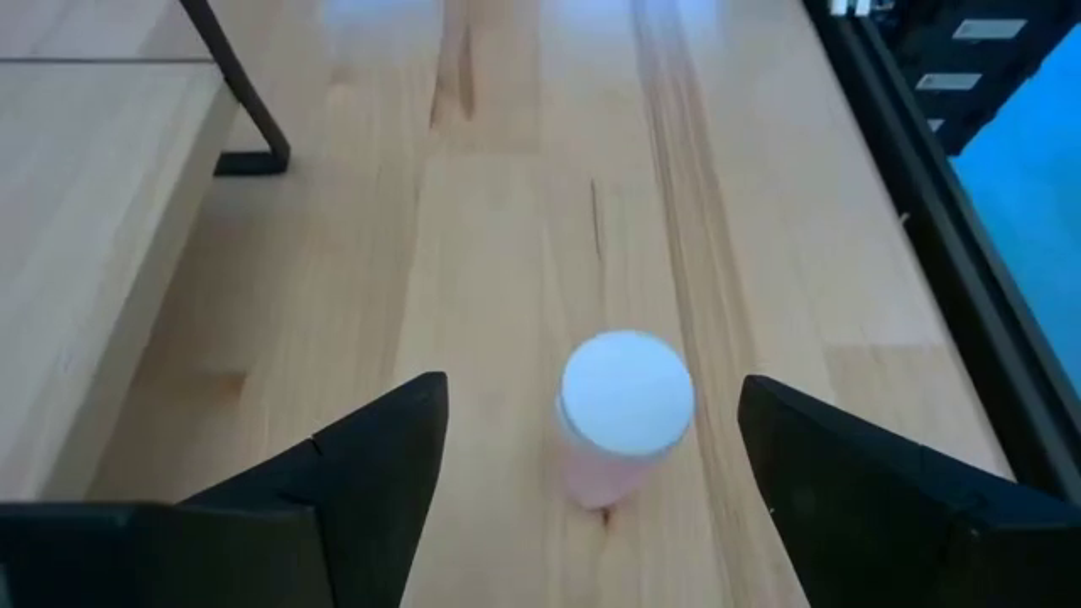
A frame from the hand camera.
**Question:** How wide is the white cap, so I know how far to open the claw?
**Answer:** Approximately 2.6 centimeters

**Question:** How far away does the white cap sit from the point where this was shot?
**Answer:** Approximately 10.9 centimeters

